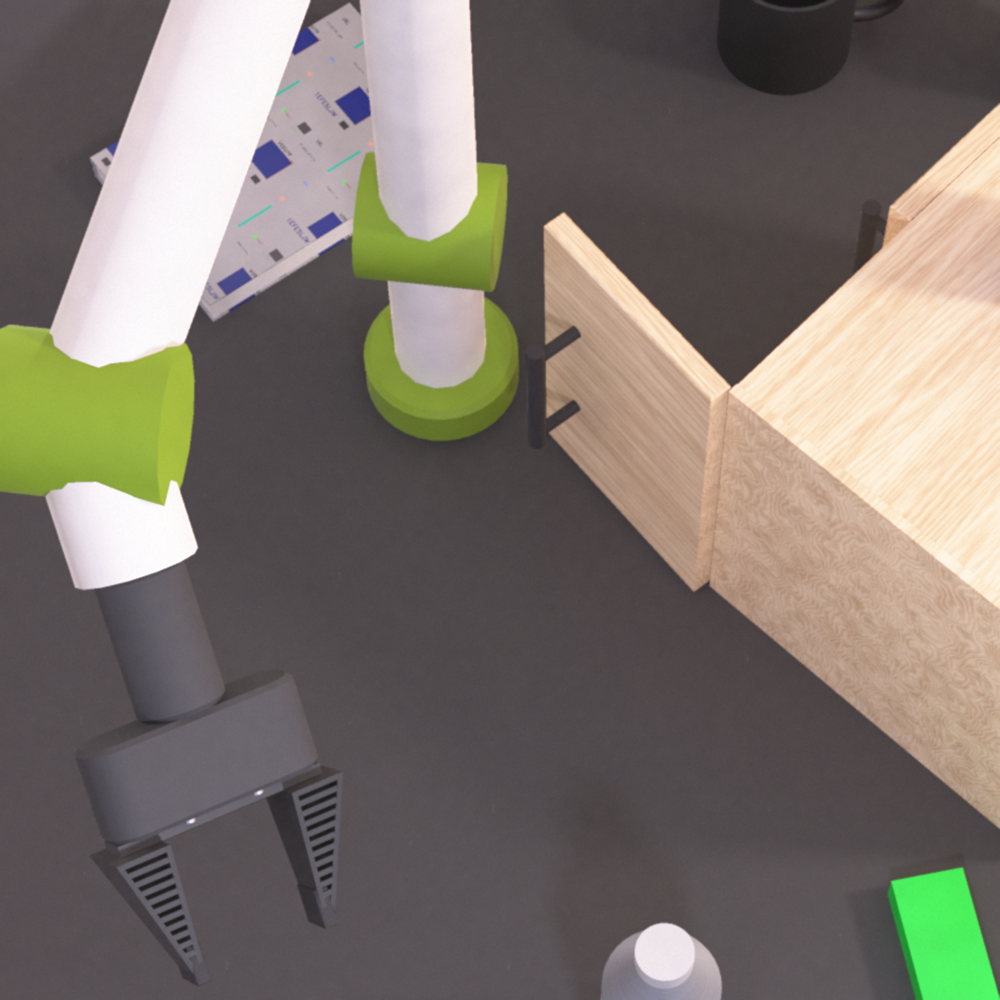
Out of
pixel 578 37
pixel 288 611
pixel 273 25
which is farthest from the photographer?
pixel 578 37

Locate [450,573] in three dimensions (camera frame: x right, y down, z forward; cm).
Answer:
(-3.0, 4.5, 174.4)

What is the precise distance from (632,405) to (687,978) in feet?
1.121

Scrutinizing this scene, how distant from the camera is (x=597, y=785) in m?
1.679

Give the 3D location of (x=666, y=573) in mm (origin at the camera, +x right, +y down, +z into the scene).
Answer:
(101, 45, 1741)

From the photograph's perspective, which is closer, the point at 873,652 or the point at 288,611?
the point at 873,652

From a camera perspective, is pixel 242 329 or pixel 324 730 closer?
pixel 324 730

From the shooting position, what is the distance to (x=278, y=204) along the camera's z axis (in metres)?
1.844

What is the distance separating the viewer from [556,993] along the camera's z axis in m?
1.622

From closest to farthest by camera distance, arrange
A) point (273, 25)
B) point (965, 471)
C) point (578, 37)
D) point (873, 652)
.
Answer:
1. point (273, 25)
2. point (965, 471)
3. point (873, 652)
4. point (578, 37)

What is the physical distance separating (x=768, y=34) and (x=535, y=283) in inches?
8.64

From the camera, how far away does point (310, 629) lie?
1729mm

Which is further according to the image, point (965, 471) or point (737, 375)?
point (737, 375)

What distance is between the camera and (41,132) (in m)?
1.899

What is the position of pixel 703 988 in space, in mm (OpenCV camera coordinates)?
(104, 250, 1473)

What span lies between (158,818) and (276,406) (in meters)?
0.577

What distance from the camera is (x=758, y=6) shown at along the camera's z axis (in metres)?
1.825

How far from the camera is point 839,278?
183.4 cm

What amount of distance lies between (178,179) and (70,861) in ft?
1.876

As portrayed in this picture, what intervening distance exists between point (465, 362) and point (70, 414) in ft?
1.808

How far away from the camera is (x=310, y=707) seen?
1705mm

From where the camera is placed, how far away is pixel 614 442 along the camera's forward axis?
1.691m

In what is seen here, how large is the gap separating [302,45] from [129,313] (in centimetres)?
71.0
